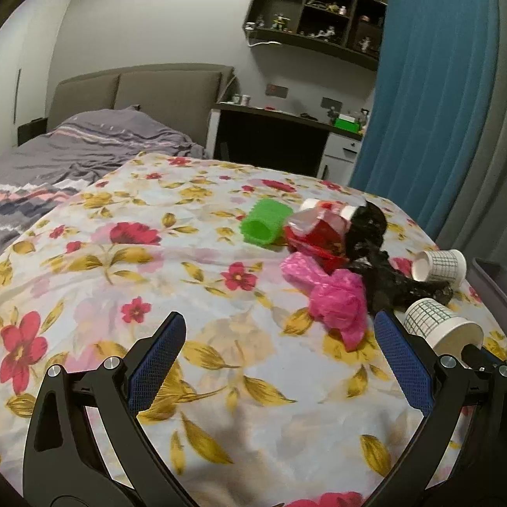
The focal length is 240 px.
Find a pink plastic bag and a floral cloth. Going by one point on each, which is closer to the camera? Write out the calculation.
Pink plastic bag: pixel (336, 296), depth ≈ 20.2 cm
Floral cloth: pixel (264, 412), depth ≈ 14.0 cm
Depths: 14.0 < 20.2
Answer: floral cloth
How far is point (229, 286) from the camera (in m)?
0.242
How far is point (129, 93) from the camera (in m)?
1.270
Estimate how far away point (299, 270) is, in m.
0.257
